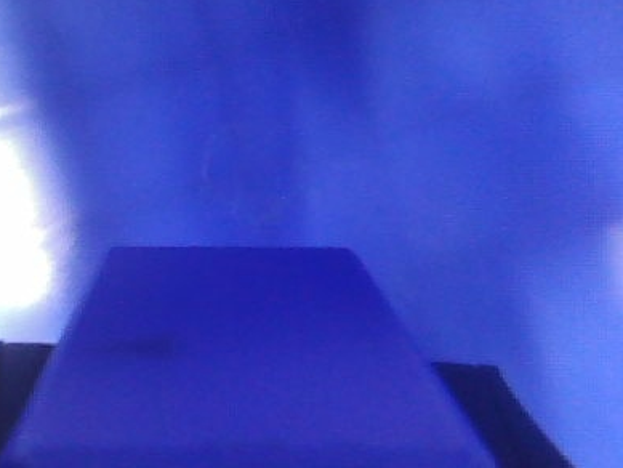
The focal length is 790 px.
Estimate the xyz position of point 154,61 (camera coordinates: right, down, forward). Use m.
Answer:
(-0.033, -0.036, 0.165)

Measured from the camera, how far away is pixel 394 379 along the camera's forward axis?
0.082m

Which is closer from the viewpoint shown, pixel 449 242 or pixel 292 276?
pixel 292 276

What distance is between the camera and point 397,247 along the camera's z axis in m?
0.174

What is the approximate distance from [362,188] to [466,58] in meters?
0.037

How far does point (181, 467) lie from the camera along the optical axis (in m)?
0.067

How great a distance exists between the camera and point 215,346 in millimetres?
88

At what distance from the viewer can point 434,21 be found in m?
0.178

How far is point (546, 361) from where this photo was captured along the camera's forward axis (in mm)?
182

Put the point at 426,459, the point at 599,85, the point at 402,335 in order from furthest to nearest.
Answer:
the point at 599,85 → the point at 402,335 → the point at 426,459

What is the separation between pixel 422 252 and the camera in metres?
0.176

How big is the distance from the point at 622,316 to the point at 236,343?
118mm

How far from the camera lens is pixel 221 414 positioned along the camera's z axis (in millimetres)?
75

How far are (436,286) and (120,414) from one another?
11.4 centimetres

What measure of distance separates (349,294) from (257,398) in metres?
0.029

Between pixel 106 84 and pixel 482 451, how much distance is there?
4.71 inches

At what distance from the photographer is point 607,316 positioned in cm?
18.1

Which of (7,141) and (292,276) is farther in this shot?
(7,141)

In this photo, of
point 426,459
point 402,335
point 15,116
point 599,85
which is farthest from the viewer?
point 599,85

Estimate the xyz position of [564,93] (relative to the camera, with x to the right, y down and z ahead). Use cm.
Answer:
(5.4, -3.0, 18.2)

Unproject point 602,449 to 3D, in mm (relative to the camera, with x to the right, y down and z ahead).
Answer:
(66, 50, 193)

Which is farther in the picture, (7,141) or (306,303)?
(7,141)
